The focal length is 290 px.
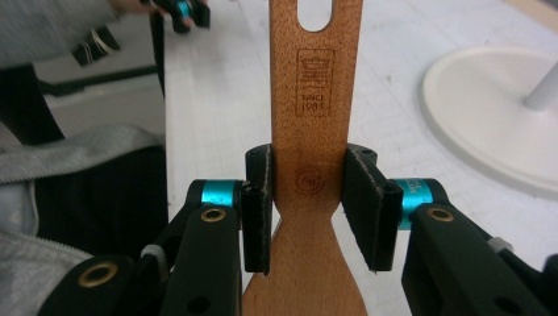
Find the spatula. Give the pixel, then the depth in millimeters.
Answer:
[313, 79], 86 millimeters

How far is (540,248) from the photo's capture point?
0.209m

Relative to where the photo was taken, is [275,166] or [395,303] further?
[395,303]

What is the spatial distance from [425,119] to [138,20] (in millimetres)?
1941

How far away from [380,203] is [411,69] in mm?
330

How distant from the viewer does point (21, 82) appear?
410 millimetres

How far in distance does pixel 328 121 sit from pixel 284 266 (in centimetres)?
4.9

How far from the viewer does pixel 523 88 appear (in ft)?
0.971

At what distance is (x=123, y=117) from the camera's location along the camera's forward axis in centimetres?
121.6

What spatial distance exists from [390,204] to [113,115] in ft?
4.566

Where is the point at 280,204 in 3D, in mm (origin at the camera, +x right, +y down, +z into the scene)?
(1, 15, 93)

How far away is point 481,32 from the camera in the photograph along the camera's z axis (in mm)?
384

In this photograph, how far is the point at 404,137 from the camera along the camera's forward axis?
10.99 inches

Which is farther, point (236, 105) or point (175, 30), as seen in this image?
point (175, 30)

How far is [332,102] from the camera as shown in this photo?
87 mm

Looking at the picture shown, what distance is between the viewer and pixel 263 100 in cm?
32.3

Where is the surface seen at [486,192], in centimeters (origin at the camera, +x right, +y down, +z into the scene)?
(17.4, 3.0, 23.8)

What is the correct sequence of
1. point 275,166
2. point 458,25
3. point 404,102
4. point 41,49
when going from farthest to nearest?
point 458,25 → point 41,49 → point 404,102 → point 275,166
